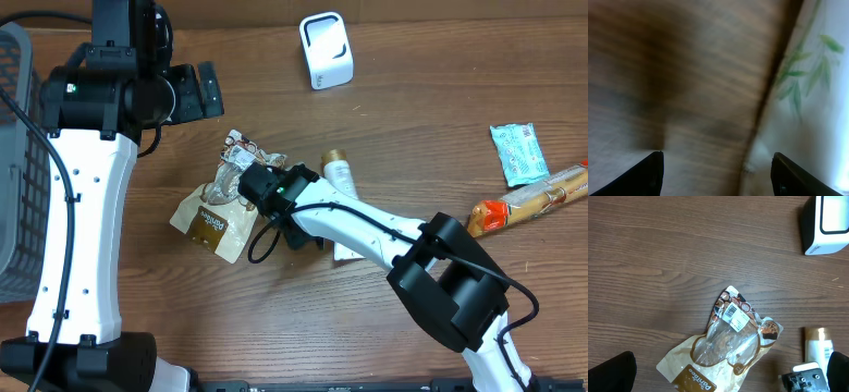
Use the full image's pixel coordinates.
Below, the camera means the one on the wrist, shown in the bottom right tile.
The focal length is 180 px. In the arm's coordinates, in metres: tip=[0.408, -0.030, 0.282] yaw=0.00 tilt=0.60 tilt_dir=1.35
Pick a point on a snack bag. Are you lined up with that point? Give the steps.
Snack bag: pixel (728, 347)
Spot straight below the gripper: (708, 332)
Error right in the picture: about 0.039 m
Error up in the picture: about -0.029 m
Picture right, in the arm's axes = (cos(yaw), sin(yaw)) = (cos(0.00), sin(0.00)) = (1.000, 0.000)
Picture up, in the arm's axes = (-sin(yaw), cos(yaw)) = (0.000, 1.000)
Move = error right * picture right + error up * picture up = 0.039 * (1.000, 0.000) + (-0.029) * (0.000, 1.000) = (0.039, -0.029) m
Goal = tip + move = (0.408, -0.030) + (0.039, -0.029) = (0.447, -0.059) m
Distance to move = sqrt(0.039^2 + (-0.029)^2) = 0.049 m
Lined up (within 0.02 m)? 0.049 >= 0.02, so no
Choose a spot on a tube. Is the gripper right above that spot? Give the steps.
Tube: pixel (818, 343)
Spot straight below the gripper: (708, 332)
Error right in the picture: about 0.223 m
Error up in the picture: about -0.022 m
Picture right, in the arm's axes = (cos(yaw), sin(yaw)) = (cos(0.00), sin(0.00)) = (1.000, 0.000)
Picture up, in the arm's axes = (-sin(yaw), cos(yaw)) = (0.000, 1.000)
Move = error right * picture right + error up * picture up = 0.223 * (1.000, 0.000) + (-0.022) * (0.000, 1.000) = (0.223, -0.022) m
Goal = tip + move = (0.408, -0.030) + (0.223, -0.022) = (0.631, -0.052) m
Distance to move = sqrt(0.223^2 + (-0.022)^2) = 0.224 m
Lined up (within 0.02 m)? 0.224 >= 0.02, so no
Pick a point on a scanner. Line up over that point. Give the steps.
Scanner: pixel (829, 221)
Spot straight below the gripper: (708, 332)
Error right in the picture: about 0.235 m
Error up in the picture: about 0.222 m
Picture right, in the arm's axes = (cos(yaw), sin(yaw)) = (cos(0.00), sin(0.00)) = (1.000, 0.000)
Picture up, in the arm's axes = (-sin(yaw), cos(yaw)) = (0.000, 1.000)
Move = error right * picture right + error up * picture up = 0.235 * (1.000, 0.000) + 0.222 * (0.000, 1.000) = (0.235, 0.222) m
Goal = tip + move = (0.408, -0.030) + (0.235, 0.222) = (0.643, 0.192) m
Distance to move = sqrt(0.235^2 + 0.222^2) = 0.323 m
Lined up to begin with (within 0.02 m)? 0.323 >= 0.02, so no
